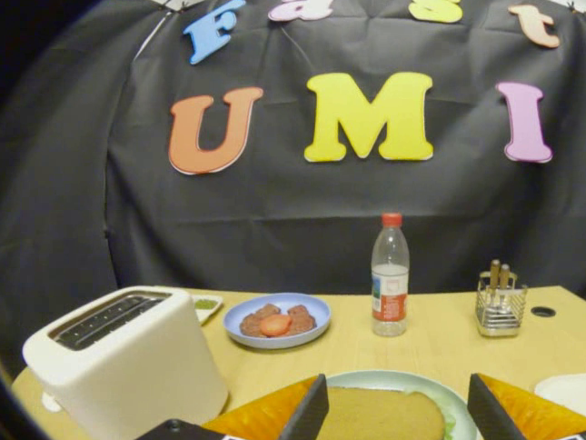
Is the distance from the camera to pixel (507, 348) greater than the distance to pixel (326, 75)?
Answer:
no
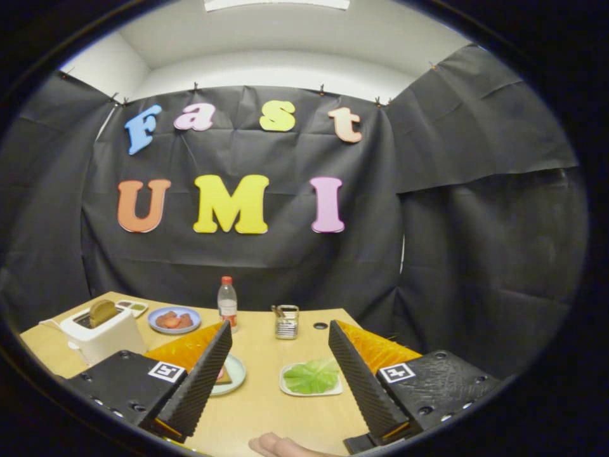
Is the distance from the camera to pixel (250, 375) greater than the distance to pixel (398, 296)?
Answer:
no
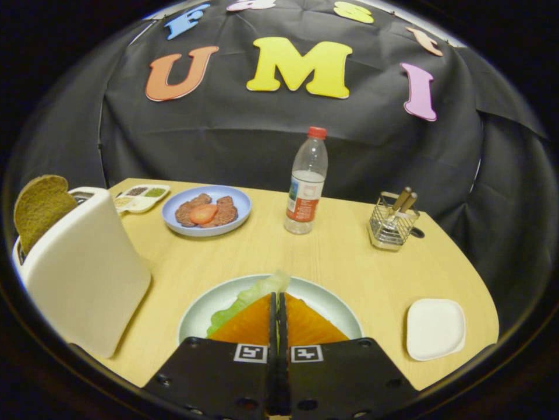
Is the distance from the camera to pixel (128, 185) greater than the distance to the bottle near (306, 184)?
Answer:
yes
